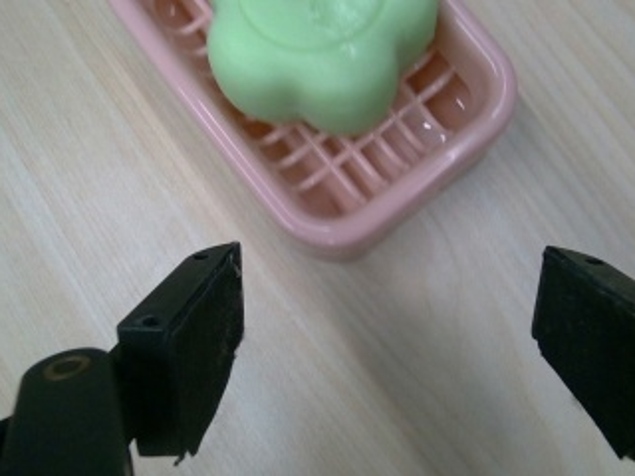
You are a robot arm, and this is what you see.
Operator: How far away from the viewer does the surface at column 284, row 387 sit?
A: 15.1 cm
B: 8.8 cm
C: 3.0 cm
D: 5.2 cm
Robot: A
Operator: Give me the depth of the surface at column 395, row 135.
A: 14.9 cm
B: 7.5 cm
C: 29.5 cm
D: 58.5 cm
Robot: A
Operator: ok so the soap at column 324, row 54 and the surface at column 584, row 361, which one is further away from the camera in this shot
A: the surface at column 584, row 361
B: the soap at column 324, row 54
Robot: B
